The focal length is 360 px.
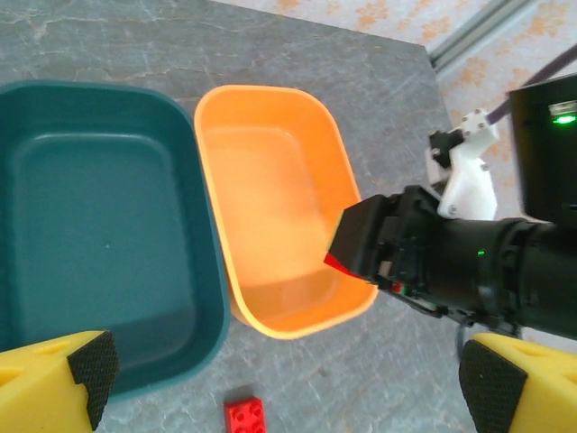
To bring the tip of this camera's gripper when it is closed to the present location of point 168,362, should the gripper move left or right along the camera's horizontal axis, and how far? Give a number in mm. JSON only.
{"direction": "left", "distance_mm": 100}

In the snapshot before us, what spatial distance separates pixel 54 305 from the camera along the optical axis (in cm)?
28.6

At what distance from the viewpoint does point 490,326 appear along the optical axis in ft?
0.643

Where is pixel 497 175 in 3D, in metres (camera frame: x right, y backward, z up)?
(0.359, -0.593, 0.071)

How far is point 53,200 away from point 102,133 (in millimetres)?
78

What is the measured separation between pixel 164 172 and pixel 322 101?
246mm

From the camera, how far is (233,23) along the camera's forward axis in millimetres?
458

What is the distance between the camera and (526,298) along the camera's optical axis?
0.170 meters

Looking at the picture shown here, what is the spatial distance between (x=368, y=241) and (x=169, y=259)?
19.2cm

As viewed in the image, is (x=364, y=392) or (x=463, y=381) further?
(x=364, y=392)

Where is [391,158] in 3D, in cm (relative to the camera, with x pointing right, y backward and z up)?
(15.8, -52.0, 8.7)

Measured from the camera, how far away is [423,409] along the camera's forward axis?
1.380 ft

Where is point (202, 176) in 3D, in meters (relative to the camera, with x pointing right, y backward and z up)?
(-0.071, -0.307, 0.036)

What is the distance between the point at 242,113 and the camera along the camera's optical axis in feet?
1.266

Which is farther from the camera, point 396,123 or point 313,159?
point 396,123

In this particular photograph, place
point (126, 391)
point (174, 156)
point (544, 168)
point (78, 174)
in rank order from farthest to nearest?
point (174, 156) → point (78, 174) → point (126, 391) → point (544, 168)

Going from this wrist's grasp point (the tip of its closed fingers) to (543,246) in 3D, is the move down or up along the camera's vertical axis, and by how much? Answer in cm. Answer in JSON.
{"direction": "up", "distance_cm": 2.1}

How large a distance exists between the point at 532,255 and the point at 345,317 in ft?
0.616

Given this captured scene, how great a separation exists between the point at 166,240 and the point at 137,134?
0.359ft

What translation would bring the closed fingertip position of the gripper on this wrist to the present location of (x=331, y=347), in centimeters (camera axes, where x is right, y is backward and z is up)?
(5.1, -29.6, -10.9)

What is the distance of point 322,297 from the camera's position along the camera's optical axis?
0.397 m

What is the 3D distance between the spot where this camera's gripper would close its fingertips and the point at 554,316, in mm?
141

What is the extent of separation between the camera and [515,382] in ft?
0.240

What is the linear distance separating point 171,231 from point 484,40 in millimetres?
608

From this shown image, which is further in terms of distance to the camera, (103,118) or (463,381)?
(103,118)

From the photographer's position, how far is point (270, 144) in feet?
1.385

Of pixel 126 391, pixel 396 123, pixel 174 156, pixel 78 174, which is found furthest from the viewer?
pixel 396 123
